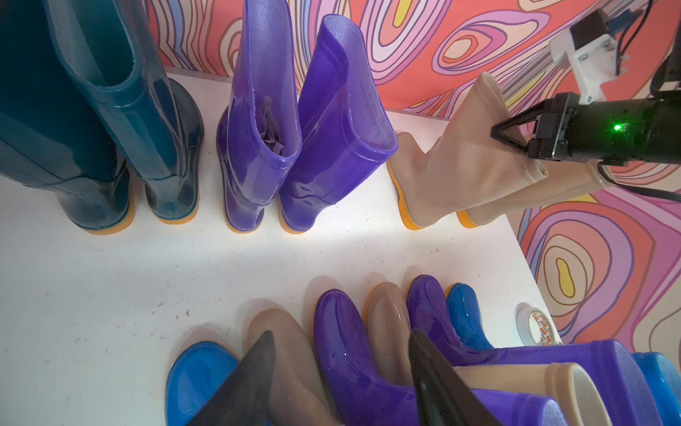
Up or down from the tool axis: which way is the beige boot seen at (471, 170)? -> down
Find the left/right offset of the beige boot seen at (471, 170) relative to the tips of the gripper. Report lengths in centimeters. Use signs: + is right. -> 20.9
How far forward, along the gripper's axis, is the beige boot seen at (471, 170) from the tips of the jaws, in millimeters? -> 303
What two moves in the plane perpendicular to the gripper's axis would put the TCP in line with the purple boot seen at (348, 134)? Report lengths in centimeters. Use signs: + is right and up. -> [0.6, 5.1]
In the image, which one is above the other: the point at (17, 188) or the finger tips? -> the point at (17, 188)
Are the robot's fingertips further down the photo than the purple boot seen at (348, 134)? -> yes
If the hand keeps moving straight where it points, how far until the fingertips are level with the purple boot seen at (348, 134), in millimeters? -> 140
